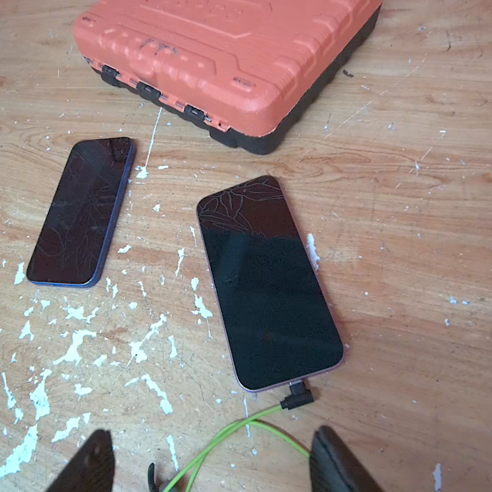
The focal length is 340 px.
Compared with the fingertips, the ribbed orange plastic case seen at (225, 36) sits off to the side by 0.3 in right.
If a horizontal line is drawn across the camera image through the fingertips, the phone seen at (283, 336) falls above it.
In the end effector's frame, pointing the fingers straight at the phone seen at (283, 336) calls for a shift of 1.7 in right and 2.4 in down.
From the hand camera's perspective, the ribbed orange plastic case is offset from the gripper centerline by 4.4 in up.
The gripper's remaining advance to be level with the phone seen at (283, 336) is 4.6 in.
